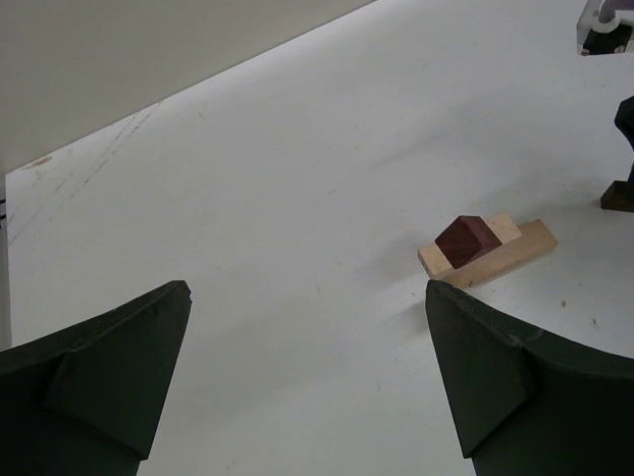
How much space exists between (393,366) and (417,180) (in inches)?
7.86

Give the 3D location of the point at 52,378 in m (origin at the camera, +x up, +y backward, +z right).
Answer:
(-0.027, -0.076, -0.051)

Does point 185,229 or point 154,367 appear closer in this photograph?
point 154,367

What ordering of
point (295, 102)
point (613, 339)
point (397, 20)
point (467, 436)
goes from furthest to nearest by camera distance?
point (397, 20) → point (295, 102) → point (613, 339) → point (467, 436)

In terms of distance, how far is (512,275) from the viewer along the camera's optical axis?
370 millimetres

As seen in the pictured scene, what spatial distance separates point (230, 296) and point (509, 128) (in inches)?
14.03

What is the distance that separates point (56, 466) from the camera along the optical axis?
0.257 feet

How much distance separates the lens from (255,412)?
1.176 feet

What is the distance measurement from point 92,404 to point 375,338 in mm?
303

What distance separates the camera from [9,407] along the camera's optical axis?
66 millimetres

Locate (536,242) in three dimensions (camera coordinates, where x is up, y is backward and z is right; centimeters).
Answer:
(-0.4, -36.5, 20.3)

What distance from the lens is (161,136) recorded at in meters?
0.544

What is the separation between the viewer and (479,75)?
19.14 inches

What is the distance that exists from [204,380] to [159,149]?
31.5cm

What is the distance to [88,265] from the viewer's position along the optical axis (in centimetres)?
46.9

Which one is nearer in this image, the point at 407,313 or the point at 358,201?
the point at 407,313

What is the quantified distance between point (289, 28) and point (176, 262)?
14.40 inches

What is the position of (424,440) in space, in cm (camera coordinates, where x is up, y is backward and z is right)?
(-16.7, -32.3, 8.9)

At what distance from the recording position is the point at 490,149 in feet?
1.432

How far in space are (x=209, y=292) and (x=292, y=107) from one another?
0.855ft

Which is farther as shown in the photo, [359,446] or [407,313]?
[407,313]

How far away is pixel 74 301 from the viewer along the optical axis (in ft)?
1.478

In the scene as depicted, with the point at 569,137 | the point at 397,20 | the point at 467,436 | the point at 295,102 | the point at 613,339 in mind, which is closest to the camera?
the point at 467,436
